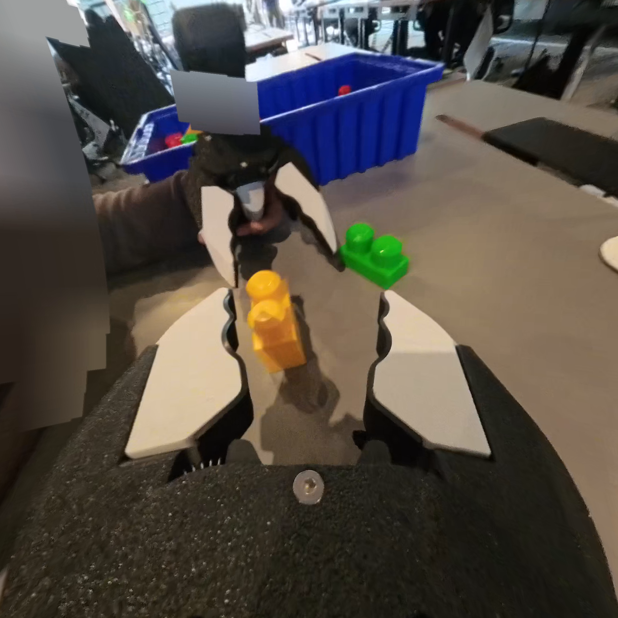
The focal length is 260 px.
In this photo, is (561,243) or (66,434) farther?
(561,243)

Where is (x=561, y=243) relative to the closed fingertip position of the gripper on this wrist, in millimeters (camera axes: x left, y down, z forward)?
(-239, -52, 101)

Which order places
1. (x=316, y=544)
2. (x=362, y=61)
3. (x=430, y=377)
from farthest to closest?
(x=362, y=61) → (x=430, y=377) → (x=316, y=544)

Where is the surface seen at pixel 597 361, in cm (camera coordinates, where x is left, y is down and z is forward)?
(-19.5, 3.5, 17.5)

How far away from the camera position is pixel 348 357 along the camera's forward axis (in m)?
0.21

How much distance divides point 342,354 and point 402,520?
6.60 inches

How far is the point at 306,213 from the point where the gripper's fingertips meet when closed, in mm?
114

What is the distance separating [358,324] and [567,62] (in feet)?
8.35

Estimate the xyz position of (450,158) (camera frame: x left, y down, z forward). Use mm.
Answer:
(-208, -221, 381)

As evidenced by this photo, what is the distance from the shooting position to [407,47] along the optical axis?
319.5 cm

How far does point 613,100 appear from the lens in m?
2.04

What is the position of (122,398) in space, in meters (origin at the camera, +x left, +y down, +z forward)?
(0.050, 0.024, 0.069)

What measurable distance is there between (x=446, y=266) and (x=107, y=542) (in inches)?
10.98

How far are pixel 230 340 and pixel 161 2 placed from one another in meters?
5.93

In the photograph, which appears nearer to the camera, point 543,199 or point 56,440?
point 56,440

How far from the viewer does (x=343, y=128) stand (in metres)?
0.34

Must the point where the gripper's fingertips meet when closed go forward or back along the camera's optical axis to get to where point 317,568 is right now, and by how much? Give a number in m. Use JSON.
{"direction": "back", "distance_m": 0.104}

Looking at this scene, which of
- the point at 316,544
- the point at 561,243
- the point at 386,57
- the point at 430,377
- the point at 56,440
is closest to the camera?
the point at 316,544

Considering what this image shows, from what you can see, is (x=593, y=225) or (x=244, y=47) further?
(x=593, y=225)

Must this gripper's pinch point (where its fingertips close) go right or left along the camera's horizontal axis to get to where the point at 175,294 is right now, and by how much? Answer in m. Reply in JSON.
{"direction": "left", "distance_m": 0.151}

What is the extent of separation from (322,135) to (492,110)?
357 millimetres

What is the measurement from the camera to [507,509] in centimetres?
4.9

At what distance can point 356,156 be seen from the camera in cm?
38.4

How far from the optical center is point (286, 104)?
0.51 meters

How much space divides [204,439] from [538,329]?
240mm

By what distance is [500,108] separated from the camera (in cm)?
46.1

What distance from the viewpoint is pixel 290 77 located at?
484mm
